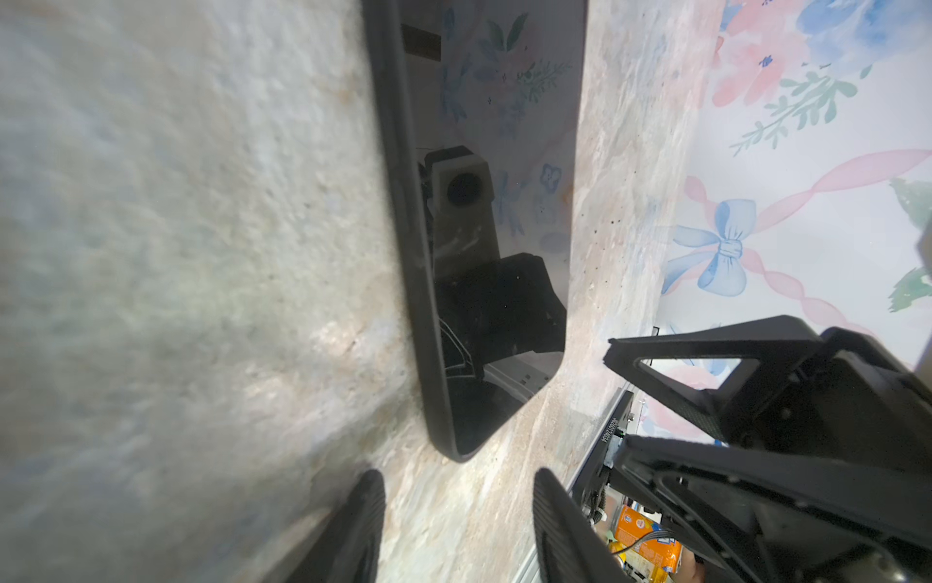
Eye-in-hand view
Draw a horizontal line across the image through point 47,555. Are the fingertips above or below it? above
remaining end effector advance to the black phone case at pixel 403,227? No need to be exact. 2 cm
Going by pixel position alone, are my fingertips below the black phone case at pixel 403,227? yes
